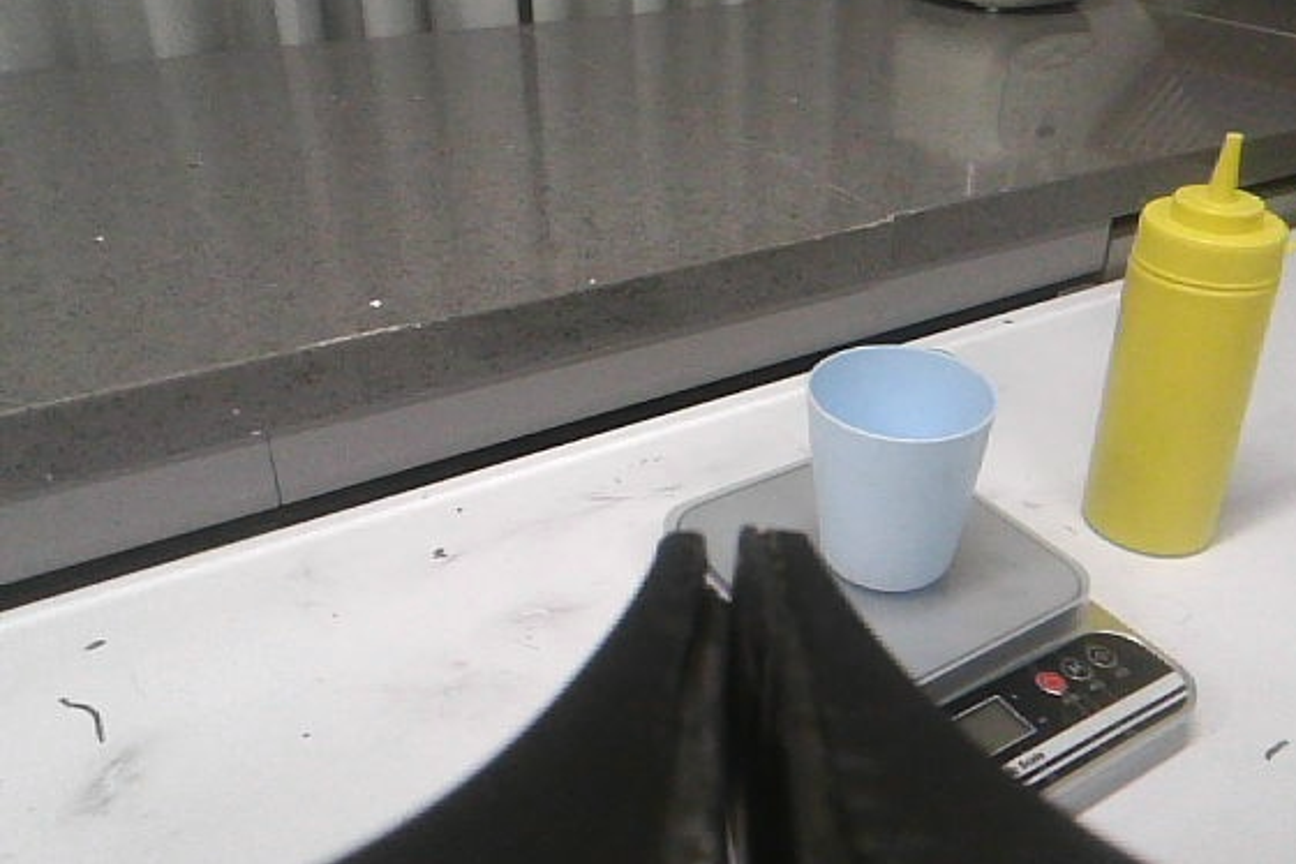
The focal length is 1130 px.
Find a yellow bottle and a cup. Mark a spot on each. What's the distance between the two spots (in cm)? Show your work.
Yellow bottle: pixel (1204, 273), depth: about 49.5 cm
Cup: pixel (902, 416), depth: about 48.7 cm
Offset across the image: about 14.6 cm
Depth offset = 49.5 - 48.7 = 0.8 cm
Distance = sqrt(offset across the image^2 + depth offset^2) = sqrt(14.6^2 + 0.8^2) = 14.6 cm
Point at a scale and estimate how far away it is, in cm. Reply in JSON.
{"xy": [1040, 673], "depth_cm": 45.7}
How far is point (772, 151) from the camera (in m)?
0.814
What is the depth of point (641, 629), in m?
0.099
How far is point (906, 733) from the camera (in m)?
0.080
